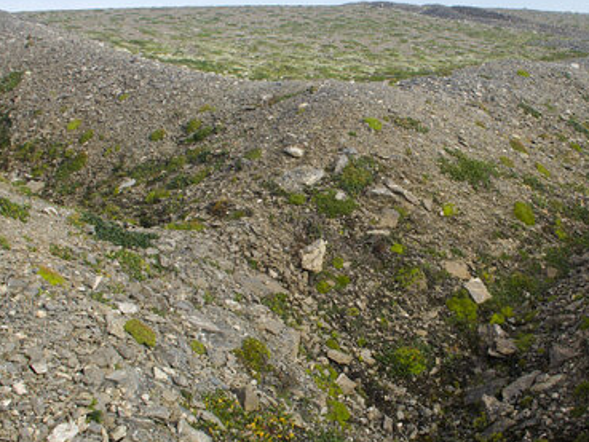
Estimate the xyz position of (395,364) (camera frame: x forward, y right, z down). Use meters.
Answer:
(12.95, 2.47, 3.51)

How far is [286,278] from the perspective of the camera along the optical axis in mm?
14713

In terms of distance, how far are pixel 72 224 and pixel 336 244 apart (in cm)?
710

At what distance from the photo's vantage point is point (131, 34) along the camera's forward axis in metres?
71.4

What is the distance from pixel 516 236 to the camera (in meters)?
17.3

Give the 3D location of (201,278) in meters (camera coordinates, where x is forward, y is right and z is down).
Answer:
(13.61, -2.26, 1.42)

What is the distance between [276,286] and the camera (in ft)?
47.2

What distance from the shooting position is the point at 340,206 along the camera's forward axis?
1689 cm

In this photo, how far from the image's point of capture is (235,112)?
2425cm

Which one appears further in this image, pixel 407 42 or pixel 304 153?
pixel 407 42

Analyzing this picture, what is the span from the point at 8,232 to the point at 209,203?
19.6 feet

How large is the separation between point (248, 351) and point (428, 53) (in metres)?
61.7

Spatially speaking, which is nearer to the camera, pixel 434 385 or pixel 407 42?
pixel 434 385

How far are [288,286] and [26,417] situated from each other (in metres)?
7.23

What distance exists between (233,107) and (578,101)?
20.5m

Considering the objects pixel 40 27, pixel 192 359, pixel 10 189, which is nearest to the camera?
pixel 192 359

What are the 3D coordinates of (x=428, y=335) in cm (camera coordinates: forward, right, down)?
(1370, 350, 299)

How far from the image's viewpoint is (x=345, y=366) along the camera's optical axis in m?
12.7

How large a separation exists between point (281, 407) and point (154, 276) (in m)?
4.56

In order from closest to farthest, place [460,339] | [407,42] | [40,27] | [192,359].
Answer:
[192,359]
[460,339]
[40,27]
[407,42]

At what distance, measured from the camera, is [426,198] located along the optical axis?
17.8 m

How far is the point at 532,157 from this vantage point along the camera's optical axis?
22.5m

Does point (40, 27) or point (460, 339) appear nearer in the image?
point (460, 339)
